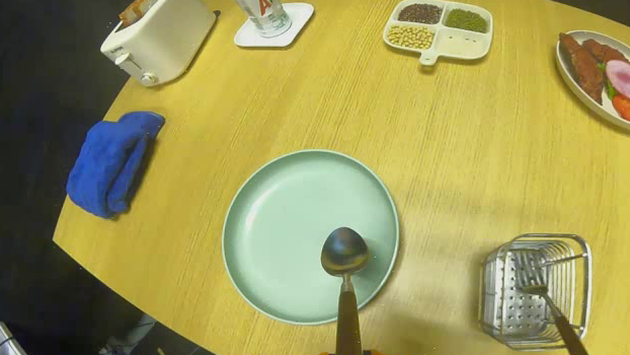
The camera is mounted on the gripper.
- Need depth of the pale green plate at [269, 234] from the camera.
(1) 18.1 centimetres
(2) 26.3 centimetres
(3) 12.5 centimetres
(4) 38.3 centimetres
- 4
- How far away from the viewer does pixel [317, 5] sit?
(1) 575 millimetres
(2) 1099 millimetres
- 1
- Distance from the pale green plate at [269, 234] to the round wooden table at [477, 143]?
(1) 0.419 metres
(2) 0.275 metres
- 2
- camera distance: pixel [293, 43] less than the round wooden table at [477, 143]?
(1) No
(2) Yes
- 1
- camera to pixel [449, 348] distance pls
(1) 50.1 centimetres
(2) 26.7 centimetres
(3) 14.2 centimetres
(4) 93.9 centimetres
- 2
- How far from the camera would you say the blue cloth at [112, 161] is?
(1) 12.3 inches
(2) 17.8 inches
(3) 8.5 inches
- 2
